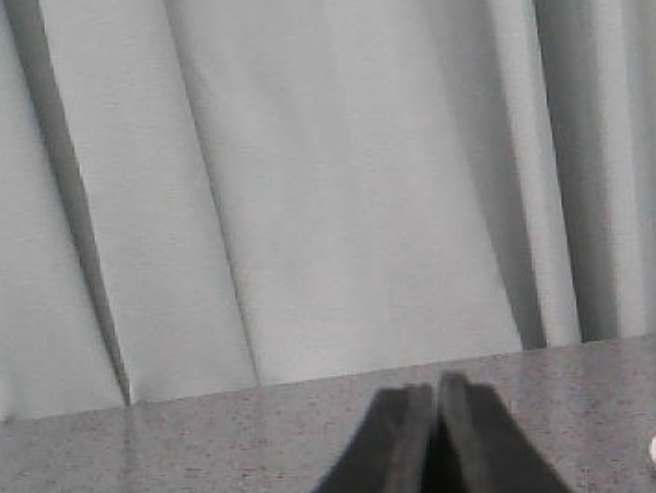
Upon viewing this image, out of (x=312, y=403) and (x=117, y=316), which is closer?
(x=312, y=403)

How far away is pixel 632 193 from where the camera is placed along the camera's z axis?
2.074 ft

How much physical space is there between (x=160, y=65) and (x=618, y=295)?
14.20 inches

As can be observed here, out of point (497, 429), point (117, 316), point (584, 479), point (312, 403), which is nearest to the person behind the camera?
point (497, 429)

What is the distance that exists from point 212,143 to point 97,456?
218mm

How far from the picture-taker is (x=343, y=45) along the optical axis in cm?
61.4

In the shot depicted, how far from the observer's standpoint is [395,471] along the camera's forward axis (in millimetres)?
92

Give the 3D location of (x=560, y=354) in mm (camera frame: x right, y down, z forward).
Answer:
(161, 76, 619)

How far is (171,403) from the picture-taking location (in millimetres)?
649

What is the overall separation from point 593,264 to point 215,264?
27.6 cm

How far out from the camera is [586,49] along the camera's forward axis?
633 mm

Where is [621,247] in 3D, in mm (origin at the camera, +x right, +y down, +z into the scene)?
(214, 1, 645)

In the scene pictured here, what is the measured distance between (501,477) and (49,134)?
23.36 inches

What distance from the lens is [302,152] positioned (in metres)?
0.64

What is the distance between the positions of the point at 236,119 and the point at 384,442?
0.55 m

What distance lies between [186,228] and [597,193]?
11.57 inches

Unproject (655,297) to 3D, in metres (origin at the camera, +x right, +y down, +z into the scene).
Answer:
(0.243, 0.038, 0.656)

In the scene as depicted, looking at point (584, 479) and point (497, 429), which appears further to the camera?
point (584, 479)

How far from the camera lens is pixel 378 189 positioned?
0.63 meters

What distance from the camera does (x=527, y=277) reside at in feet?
2.14

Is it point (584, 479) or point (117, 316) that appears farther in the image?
point (117, 316)

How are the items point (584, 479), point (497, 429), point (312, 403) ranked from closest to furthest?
point (497, 429) < point (584, 479) < point (312, 403)

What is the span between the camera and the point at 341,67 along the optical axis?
61.7 cm
